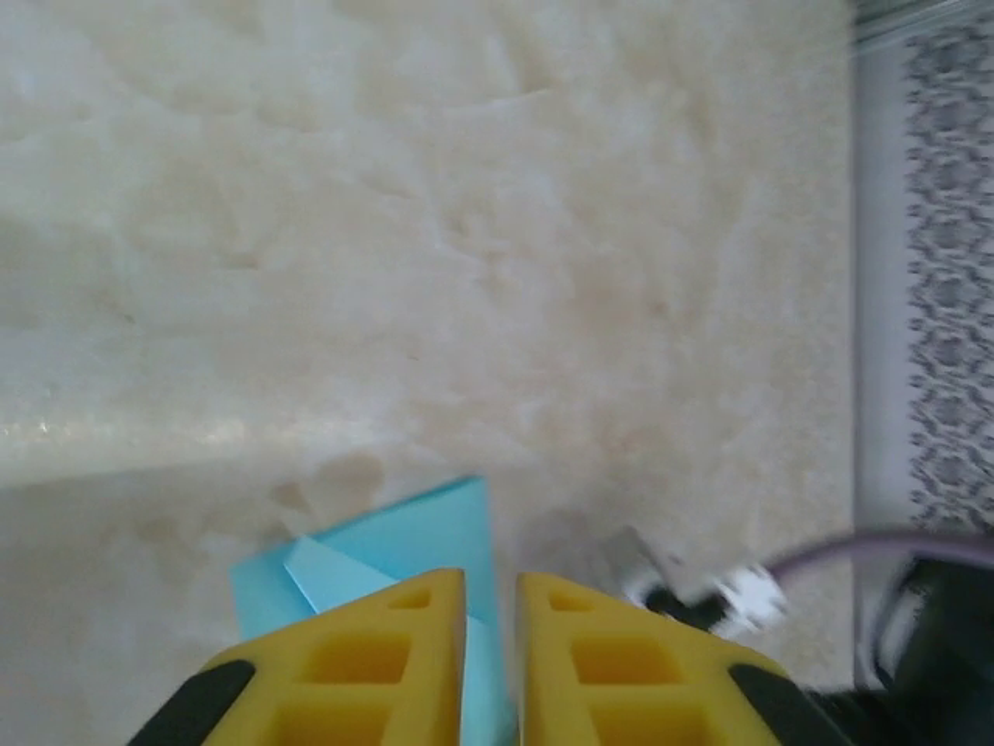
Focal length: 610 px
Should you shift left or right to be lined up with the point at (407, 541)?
left

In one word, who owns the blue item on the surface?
Unknown

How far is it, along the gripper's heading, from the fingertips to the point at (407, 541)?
around 9.8 centimetres

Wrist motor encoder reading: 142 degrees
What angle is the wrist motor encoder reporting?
The wrist motor encoder is reporting 142 degrees.

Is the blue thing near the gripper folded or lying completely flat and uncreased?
It looks folded, with one layer overlapping another.

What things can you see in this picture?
I can see yellow gripper fingers, a folded light blue item, a beige marbled surface, a purplish cable with a white end, some dark blurry equipment, and a black-and-white patterned strip.

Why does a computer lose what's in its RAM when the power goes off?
Ordinary RAM is volatile, meaning it needs constant power to hold its data.

